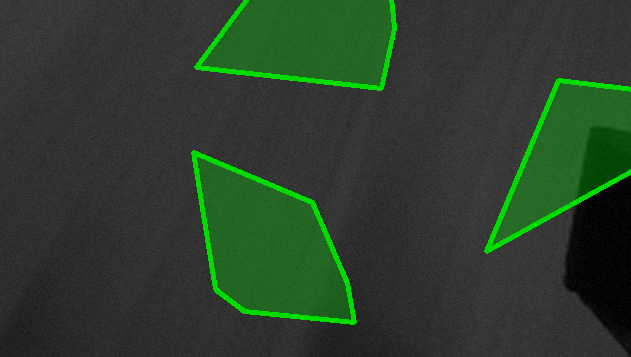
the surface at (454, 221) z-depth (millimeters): 141
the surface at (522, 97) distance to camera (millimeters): 157
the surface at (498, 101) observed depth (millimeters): 155
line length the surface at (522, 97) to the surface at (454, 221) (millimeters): 34
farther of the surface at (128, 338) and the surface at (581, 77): surface at (581, 77)
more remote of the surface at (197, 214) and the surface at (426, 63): surface at (426, 63)
